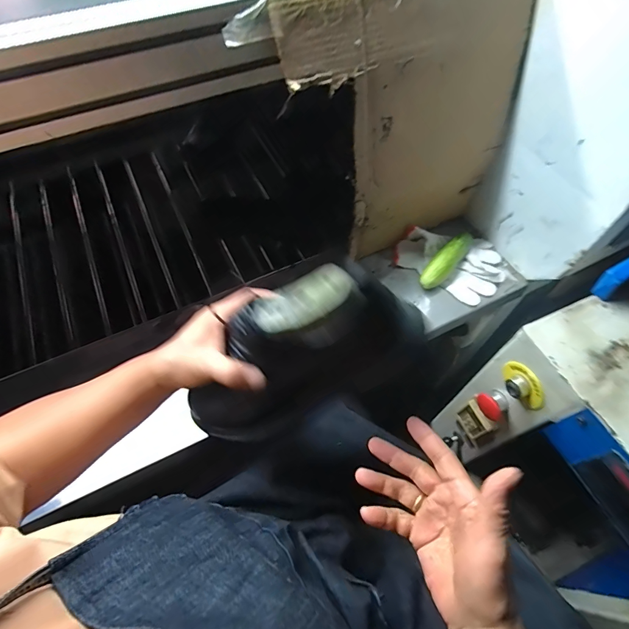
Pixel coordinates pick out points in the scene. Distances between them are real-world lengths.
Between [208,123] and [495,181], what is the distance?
24.46 inches

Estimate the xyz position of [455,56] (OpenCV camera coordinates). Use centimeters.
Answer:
(17.6, -32.2, 46.4)

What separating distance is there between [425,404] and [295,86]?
690mm

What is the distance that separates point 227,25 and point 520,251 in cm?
55.6

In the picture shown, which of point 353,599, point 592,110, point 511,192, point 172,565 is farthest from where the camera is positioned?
point 511,192

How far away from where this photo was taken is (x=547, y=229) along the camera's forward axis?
583 millimetres

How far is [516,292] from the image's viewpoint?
2.153 ft

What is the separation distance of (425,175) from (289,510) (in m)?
0.511

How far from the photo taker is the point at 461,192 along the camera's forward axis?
65.5 centimetres

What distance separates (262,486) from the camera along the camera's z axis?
461 millimetres

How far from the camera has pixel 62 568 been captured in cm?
21.5

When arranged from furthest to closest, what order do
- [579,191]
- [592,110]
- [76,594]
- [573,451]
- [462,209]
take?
[462,209], [579,191], [592,110], [573,451], [76,594]

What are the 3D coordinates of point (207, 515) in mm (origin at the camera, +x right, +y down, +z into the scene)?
(-90, 170, 315)

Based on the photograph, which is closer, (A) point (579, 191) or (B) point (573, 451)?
(B) point (573, 451)

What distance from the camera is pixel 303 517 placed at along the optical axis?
18.32 inches

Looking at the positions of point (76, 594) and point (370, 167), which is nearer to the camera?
point (76, 594)

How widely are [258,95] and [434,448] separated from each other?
815 millimetres

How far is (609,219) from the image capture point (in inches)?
19.42

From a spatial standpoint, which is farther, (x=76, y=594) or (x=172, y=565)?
(x=172, y=565)

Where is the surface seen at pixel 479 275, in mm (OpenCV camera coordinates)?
(293, -69, 661)

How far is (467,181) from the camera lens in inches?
25.08

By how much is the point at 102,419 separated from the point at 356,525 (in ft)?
1.072

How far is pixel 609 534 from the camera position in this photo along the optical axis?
0.629 m
